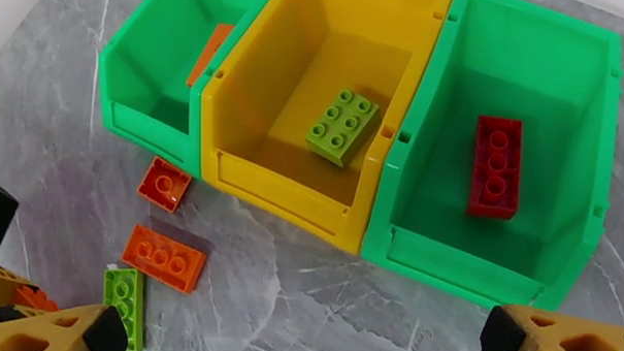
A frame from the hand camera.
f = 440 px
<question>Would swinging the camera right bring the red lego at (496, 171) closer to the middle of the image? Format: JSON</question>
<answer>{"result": "yes"}</answer>
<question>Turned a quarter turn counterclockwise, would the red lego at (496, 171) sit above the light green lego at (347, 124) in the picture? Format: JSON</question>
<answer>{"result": "yes"}</answer>
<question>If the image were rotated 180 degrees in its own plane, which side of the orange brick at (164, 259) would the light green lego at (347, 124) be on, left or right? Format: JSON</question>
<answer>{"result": "left"}</answer>
